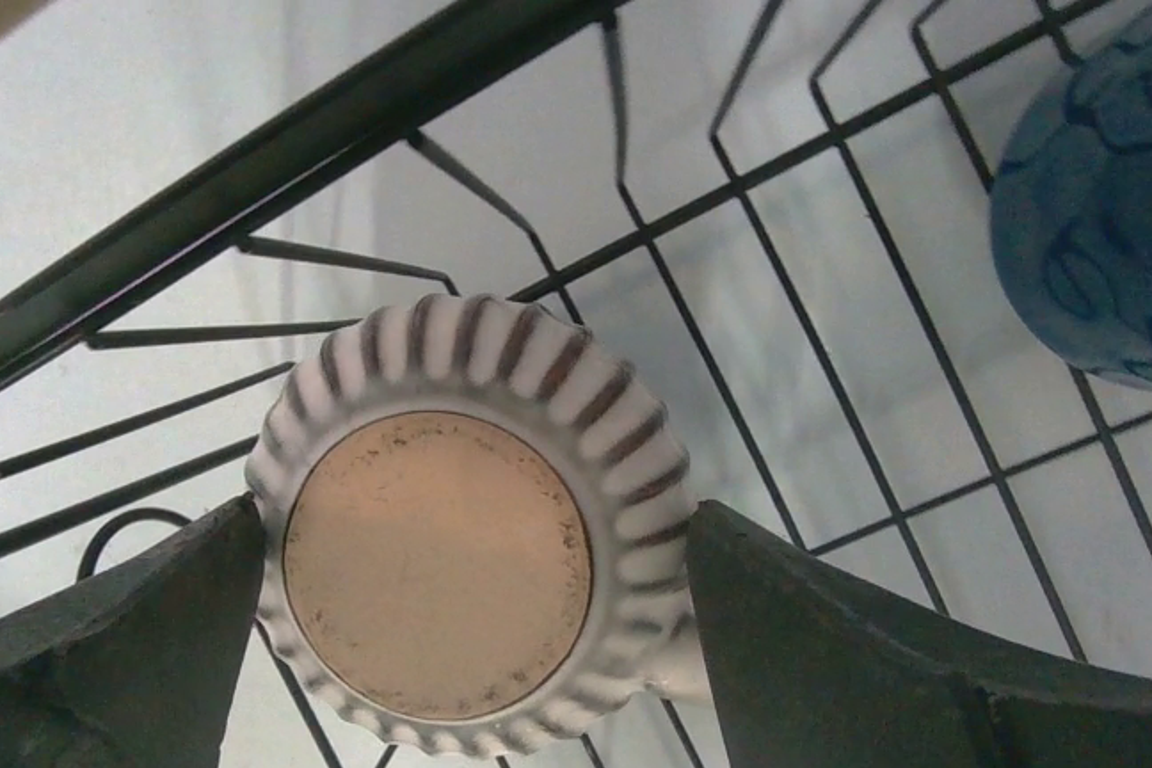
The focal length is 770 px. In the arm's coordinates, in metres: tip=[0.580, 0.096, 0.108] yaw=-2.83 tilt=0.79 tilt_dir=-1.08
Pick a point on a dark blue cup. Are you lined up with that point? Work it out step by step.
Dark blue cup: at (1112, 178)
Going straight down, the gripper lands at: (474, 513)
Offset right in the image ≈ 0.116 m
Offset up in the image ≈ 0.063 m
Image right, in the arm's axes = (cos(yaw), sin(yaw)) = (cos(-2.83), sin(-2.83)) = (-0.952, -0.307)
Image up, in the arm's axes = (-sin(yaw), cos(yaw)) = (0.307, -0.952)
Move = offset right · image right + offset up · image up = 0.116 · (-0.952, -0.307) + 0.063 · (0.307, -0.952) = (-0.091, -0.096) m
New position = tip + move = (0.580, 0.096) + (-0.091, -0.096) = (0.489, 0.000) m
Length of the move = √((-0.091)² + (-0.096)²) = 0.132 m
Lined up (within 0.02 m)? 0.132 ≥ 0.02, so no
